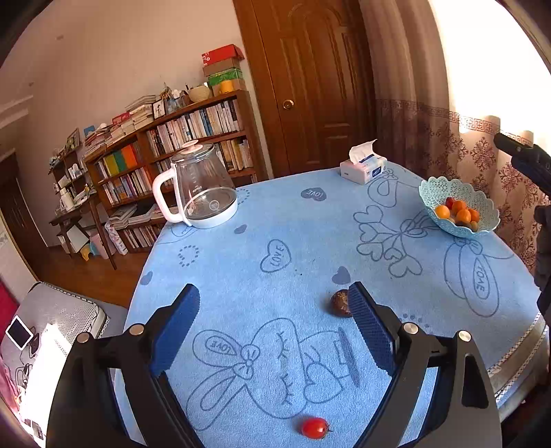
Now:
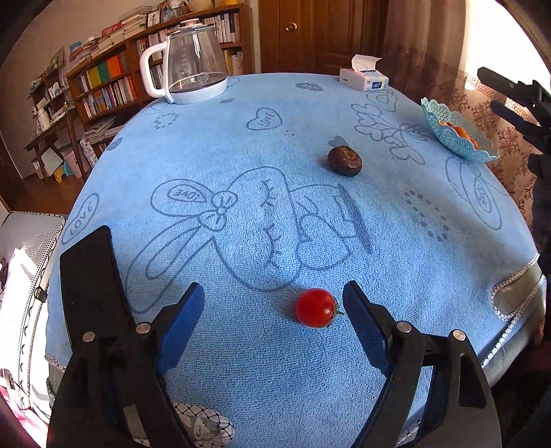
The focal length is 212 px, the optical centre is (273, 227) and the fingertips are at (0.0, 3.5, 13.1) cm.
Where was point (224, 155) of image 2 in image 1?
[245, 305]
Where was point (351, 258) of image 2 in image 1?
[343, 393]
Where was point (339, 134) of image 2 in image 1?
[342, 264]
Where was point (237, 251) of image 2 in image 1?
[263, 393]
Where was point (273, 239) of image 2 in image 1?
[287, 385]
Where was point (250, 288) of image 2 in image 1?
[273, 417]
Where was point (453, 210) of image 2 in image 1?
[445, 318]
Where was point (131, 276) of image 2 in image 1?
[189, 407]
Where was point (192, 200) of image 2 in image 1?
[226, 353]
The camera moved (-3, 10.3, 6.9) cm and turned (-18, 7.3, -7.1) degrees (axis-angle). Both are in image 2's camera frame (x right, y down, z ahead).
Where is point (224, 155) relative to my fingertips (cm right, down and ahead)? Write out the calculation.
Match in image 1: (245, 305)
Lens distortion: too large to triangulate
Depth by eye ≈ 25.1 cm
Right of the camera ≈ -6.2 cm
Down from the camera ≈ -9.0 cm
From the fingertips = (right, down, depth) - fingertips = (-6.2, -9.0, 25.1) - (0.0, 3.5, 13.1) = (-6.2, -12.5, 12.0) cm
Would closing now pinch that exact spot? no
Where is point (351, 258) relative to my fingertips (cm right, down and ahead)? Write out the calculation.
Match in image 1: (343, 393)
Lens distortion: too large to triangulate
Depth by eye ≈ 16.2 cm
Right of the camera ≈ 6.3 cm
Down from the camera ≈ 2.6 cm
From the fingertips = (right, down, depth) - fingertips = (6.3, 2.6, 16.2) - (0.0, 3.5, 13.1) = (6.3, -0.9, 3.1) cm
Would closing now pinch that exact spot? no
